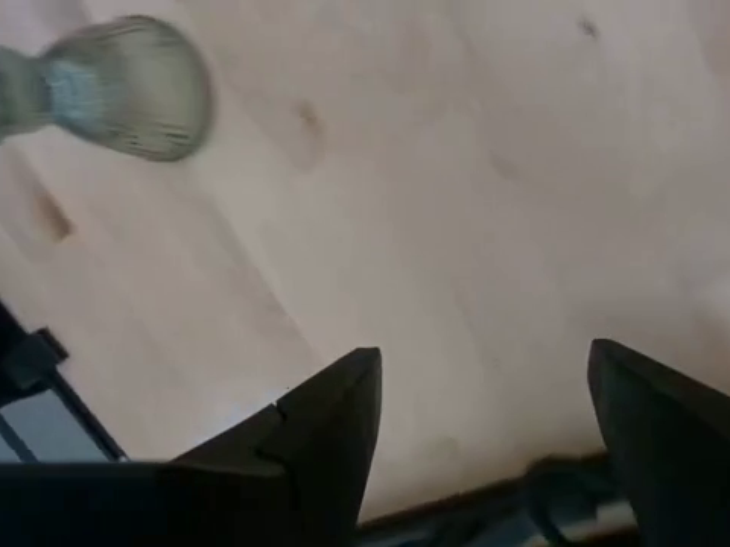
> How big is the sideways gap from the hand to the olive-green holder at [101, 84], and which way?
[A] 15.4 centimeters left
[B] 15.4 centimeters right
A
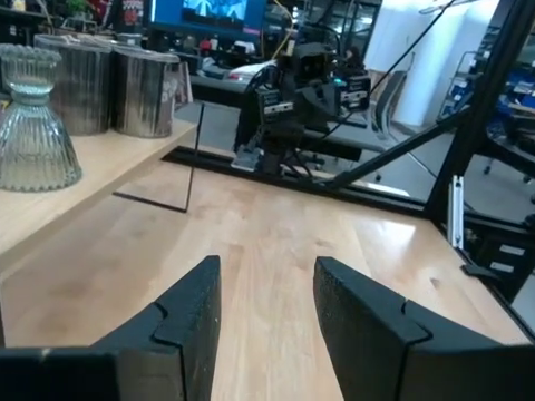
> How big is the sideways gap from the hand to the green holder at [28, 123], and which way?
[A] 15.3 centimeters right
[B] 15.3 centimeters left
B
